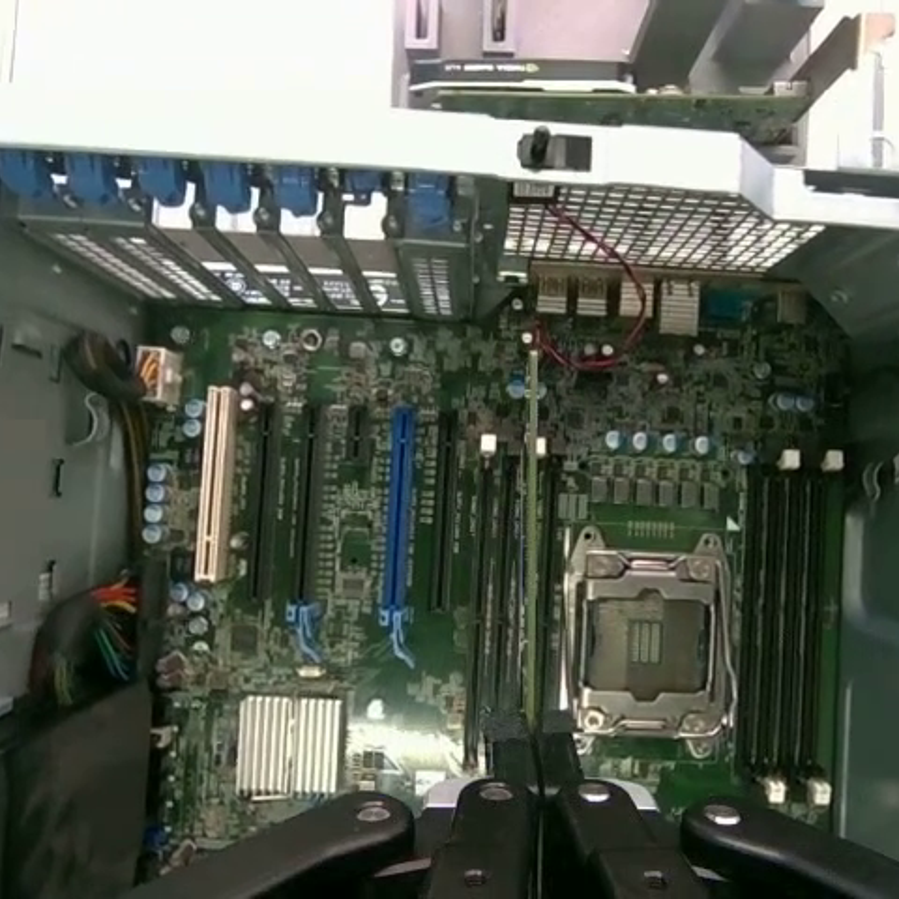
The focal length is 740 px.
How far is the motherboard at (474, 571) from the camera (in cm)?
33.8
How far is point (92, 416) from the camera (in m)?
0.296
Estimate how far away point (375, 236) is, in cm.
23.8
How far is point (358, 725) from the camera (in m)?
0.333
